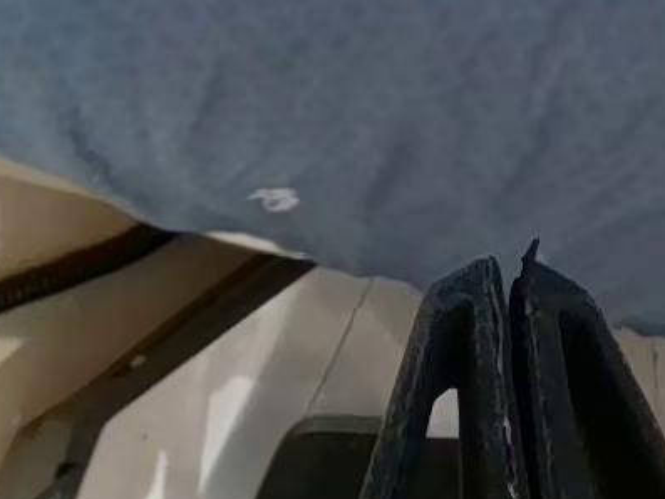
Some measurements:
Could you figure out which of the surface at 302,188 and the surface at 575,5 is farther away?
Answer: the surface at 302,188
For this image, is the camera closer to the surface at 119,118 or not, when compared with the surface at 77,267? Answer yes or no.
Answer: yes
Okay, the surface at 94,434 versus the surface at 116,141: which one's closer to the camera?
Answer: the surface at 116,141
Straight-line distance, the surface at 94,434 to the surface at 577,159 (mm)?
Answer: ~334 millimeters
Estimate depth: the surface at 577,159. Answer in mm.
Answer: ~274 millimeters
How far does the surface at 116,141 sit from the surface at 77,267 (mm)?
Answer: ~485 millimeters
